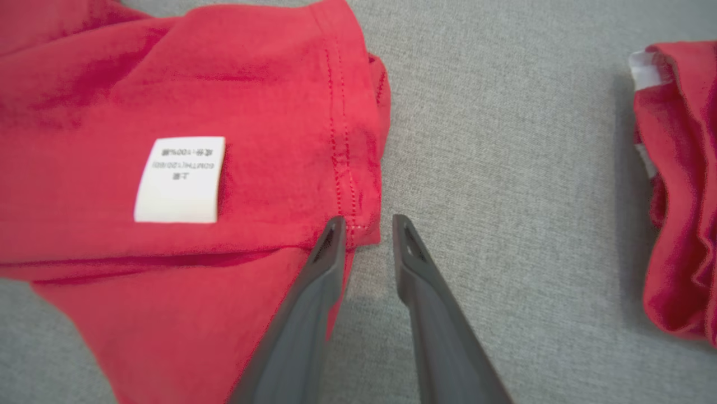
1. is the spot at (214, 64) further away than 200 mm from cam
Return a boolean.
False
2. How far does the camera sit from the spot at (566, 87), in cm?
Depth: 15.7 cm.
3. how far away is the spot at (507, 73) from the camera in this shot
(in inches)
Maybe 6.2 in.
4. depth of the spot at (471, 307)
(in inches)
That's 4.6 in.
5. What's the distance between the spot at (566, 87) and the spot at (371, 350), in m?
It comes to 0.178 m.
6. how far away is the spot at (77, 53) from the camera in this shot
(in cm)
It's 10.1 cm away.
